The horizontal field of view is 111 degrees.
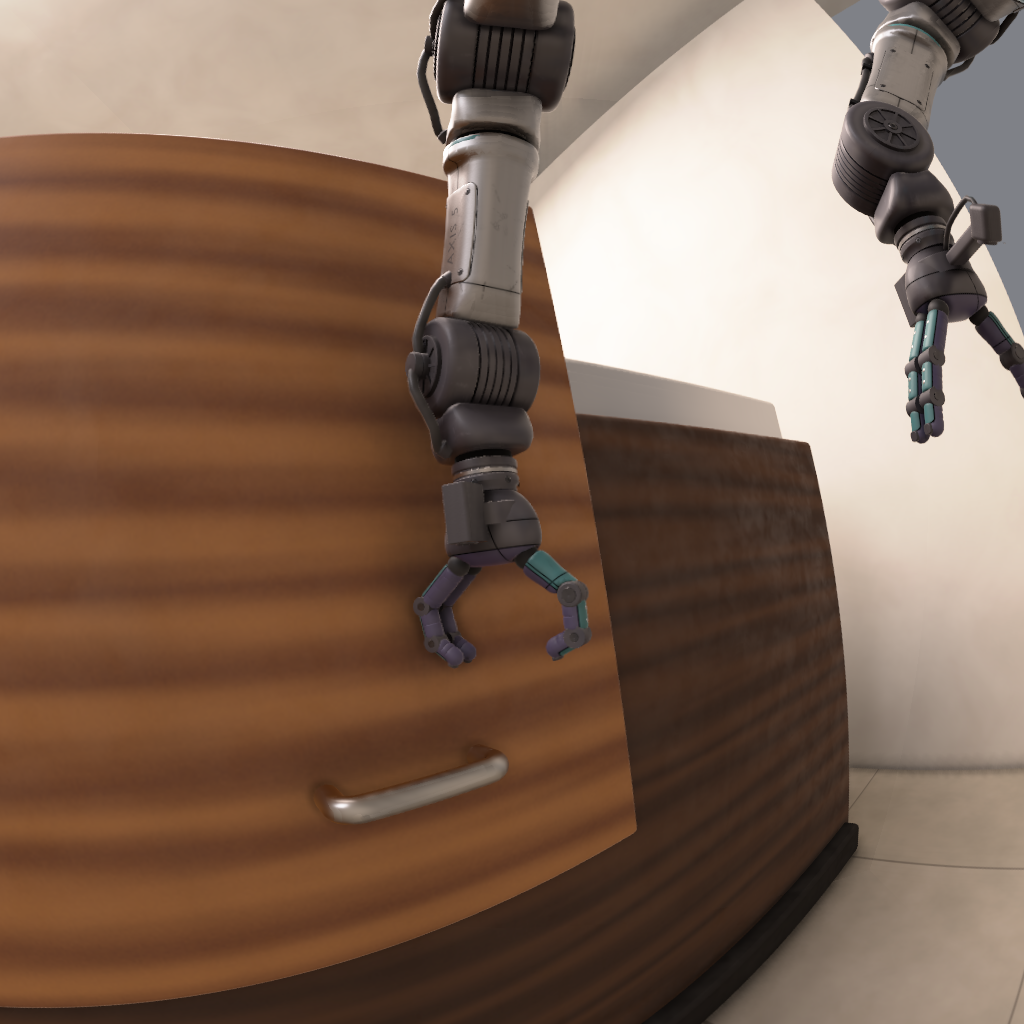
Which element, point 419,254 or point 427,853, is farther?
point 419,254

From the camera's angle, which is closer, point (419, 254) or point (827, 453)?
point (419, 254)

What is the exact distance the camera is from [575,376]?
0.578 meters

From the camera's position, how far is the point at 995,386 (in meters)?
0.733

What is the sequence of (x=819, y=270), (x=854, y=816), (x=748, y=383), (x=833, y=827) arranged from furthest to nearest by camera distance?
(x=748, y=383) → (x=819, y=270) → (x=854, y=816) → (x=833, y=827)

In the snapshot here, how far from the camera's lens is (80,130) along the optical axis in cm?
110.0

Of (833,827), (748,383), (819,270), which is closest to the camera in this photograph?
(833,827)

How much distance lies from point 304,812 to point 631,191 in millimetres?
1827

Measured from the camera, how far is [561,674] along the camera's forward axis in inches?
14.94

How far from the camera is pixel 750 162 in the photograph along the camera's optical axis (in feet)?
3.721

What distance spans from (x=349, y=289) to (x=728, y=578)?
0.506 m

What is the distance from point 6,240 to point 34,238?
0.073ft

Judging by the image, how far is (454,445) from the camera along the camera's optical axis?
0.284 metres

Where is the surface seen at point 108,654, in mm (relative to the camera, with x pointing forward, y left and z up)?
(218, 215, -76)

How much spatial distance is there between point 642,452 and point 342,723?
0.395 m

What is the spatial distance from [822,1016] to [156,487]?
0.853 meters

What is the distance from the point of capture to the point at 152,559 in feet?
0.795

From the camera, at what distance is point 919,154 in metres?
0.191

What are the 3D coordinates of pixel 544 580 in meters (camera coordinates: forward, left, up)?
(0.277, -0.017, -0.036)

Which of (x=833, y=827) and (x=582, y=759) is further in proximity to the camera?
(x=833, y=827)

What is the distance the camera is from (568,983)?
14.21 inches

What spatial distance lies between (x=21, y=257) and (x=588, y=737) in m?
0.534

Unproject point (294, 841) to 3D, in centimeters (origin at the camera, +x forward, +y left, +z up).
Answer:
(25.0, 12.7, -19.3)
